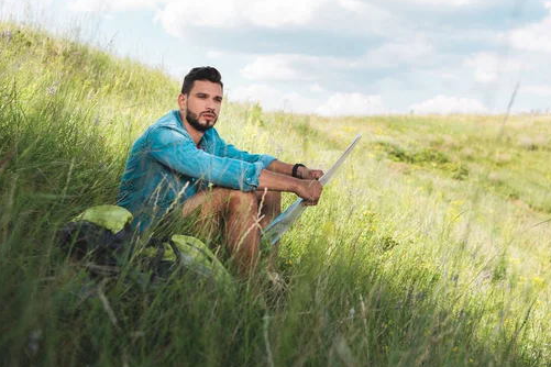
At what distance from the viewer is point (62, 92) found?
3617 mm

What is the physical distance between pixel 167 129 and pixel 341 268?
1337 millimetres

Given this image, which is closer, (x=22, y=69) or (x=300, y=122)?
(x=22, y=69)

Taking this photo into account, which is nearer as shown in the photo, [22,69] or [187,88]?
[187,88]

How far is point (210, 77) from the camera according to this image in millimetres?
3428

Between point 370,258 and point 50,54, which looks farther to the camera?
point 50,54

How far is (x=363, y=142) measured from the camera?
1488cm

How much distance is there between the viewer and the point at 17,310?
1.57 meters

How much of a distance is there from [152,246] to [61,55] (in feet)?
20.3

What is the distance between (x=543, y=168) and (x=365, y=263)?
56.3 ft

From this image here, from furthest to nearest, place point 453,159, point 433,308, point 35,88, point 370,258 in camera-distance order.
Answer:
point 453,159, point 35,88, point 370,258, point 433,308

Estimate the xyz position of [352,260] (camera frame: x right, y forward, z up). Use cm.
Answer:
(46, 299, -46)

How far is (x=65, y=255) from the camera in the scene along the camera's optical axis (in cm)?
212

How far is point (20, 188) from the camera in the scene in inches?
87.5

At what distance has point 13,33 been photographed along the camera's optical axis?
21.0ft

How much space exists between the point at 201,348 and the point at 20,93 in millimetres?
2851

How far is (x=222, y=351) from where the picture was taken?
1.75m

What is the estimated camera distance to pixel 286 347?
5.46 feet

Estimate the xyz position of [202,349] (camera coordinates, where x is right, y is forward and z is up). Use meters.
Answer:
(-0.25, 1.71, -0.56)

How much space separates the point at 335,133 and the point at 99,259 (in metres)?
12.5

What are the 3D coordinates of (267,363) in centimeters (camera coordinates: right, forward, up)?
(-3, 169, -60)

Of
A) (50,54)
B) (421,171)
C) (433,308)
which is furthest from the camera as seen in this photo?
(421,171)

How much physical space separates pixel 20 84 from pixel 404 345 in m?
3.51
